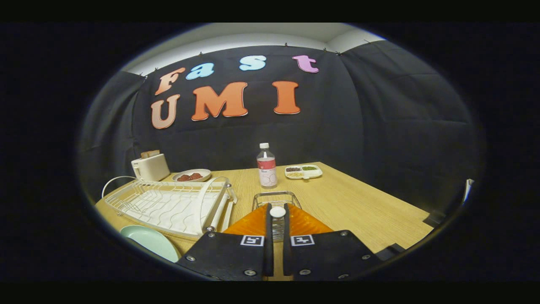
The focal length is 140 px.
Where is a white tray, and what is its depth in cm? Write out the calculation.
Position in the image: (303, 171)
Edges: (284, 174), (321, 170)
Size in pixels = √((321 − 284)² + (174 − 170)²) = 37 px
Actual size ≈ 16.0 cm
Distance = focal length × actual size / size in pixels = 140 × 16.0 / 37 = 60.5 cm
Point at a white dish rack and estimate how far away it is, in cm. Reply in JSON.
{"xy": [168, 204], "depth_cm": 30.7}
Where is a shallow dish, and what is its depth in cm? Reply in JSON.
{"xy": [191, 175], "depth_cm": 60.7}
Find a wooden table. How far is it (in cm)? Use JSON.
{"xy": [358, 206], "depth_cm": 26.2}
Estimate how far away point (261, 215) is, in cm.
11.3
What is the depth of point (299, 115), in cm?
73.7
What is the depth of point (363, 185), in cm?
37.6
